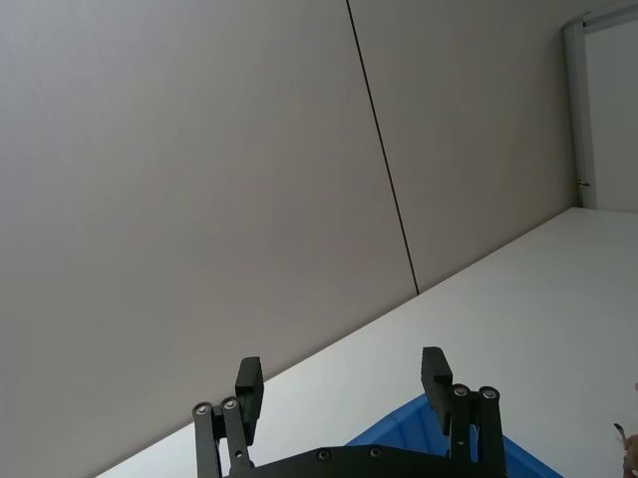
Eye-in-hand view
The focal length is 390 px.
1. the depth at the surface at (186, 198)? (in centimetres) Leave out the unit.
49
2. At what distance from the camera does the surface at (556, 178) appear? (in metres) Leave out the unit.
0.79
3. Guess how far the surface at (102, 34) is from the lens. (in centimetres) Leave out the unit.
42
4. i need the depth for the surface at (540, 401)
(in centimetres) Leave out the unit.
40
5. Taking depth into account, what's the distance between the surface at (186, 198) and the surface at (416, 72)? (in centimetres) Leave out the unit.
39
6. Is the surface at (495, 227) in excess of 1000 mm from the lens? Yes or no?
no
